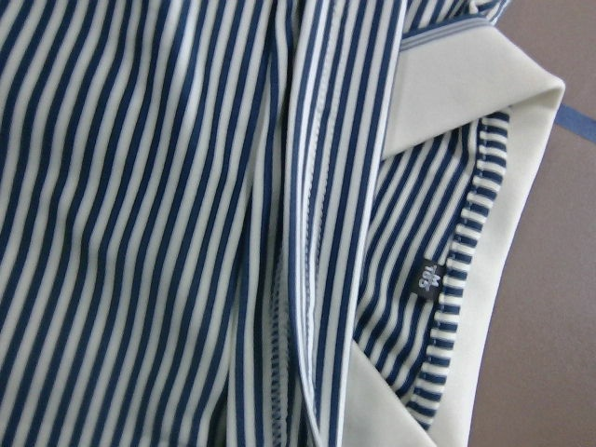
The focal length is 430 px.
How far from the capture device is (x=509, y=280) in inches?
7.23

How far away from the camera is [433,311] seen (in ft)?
0.54

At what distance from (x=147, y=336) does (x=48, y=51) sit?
0.309ft

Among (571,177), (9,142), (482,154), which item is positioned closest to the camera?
(9,142)

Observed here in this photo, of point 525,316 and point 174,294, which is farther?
point 525,316

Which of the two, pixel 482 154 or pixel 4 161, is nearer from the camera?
pixel 4 161

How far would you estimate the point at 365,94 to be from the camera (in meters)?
0.15

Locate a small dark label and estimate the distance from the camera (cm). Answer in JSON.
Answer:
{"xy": [427, 275], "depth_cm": 16.3}

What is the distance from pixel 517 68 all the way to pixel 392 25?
51 millimetres

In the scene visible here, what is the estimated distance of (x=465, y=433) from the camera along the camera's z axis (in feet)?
0.55

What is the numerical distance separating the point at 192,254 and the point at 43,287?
1.82 inches

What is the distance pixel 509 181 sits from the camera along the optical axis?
6.61 inches

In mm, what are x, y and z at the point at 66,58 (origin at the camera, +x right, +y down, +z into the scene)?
(-72, -51, 133)

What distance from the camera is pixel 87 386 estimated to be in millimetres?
136

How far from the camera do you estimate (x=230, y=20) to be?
14.6 cm

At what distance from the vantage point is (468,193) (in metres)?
0.17

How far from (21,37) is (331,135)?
0.10m

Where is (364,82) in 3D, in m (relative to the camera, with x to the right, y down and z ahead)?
(0.023, -0.049, 0.152)
